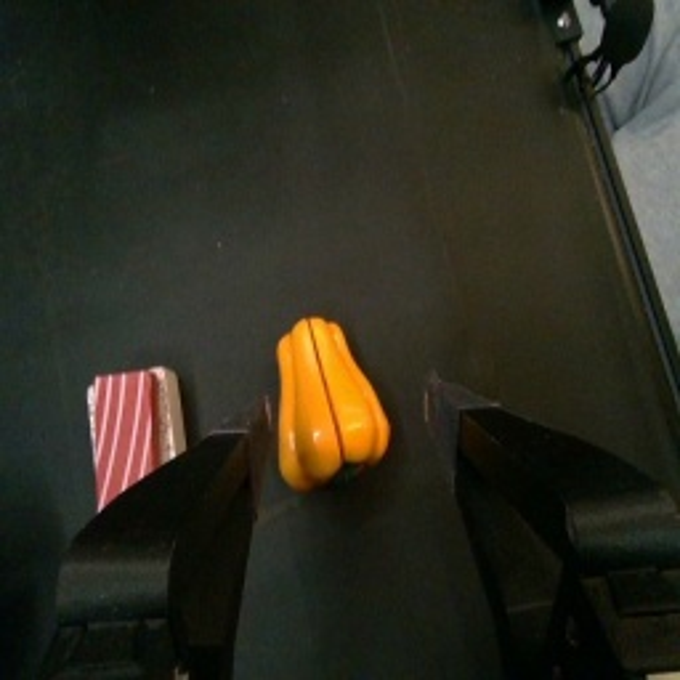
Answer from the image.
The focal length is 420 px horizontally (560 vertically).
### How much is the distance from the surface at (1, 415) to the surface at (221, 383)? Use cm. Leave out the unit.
10.8

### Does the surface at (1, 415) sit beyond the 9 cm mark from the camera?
Yes

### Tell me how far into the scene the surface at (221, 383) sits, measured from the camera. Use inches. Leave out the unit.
8.2

